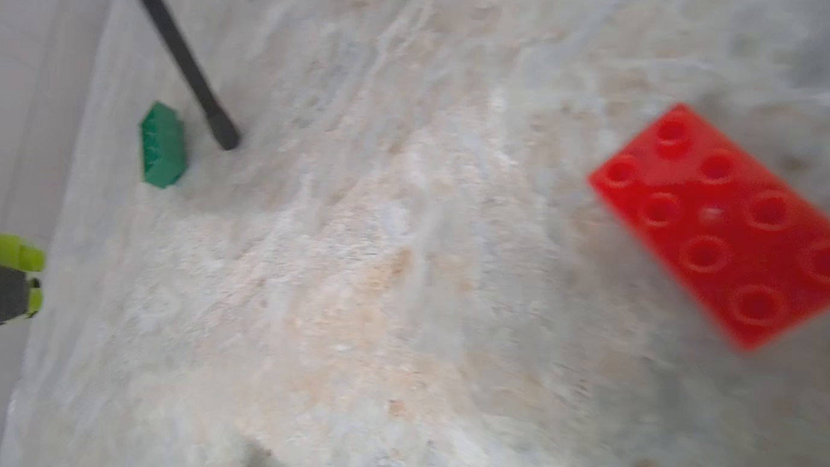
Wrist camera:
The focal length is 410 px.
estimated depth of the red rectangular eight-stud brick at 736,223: 11 cm
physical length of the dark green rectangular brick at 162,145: 7 cm
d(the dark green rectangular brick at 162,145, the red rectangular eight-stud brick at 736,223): 36 cm
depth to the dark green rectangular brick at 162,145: 33 cm
